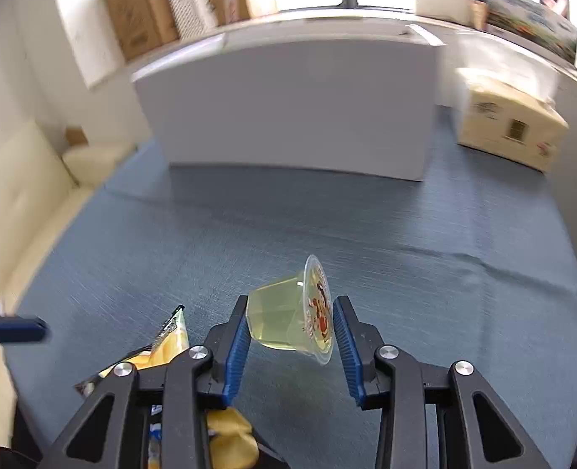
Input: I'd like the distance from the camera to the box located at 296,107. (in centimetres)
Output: 18.5
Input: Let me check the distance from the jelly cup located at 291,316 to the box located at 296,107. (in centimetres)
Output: 15.9
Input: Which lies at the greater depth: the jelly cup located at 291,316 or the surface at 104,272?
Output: surface at 104,272
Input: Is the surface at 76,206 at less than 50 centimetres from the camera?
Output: no
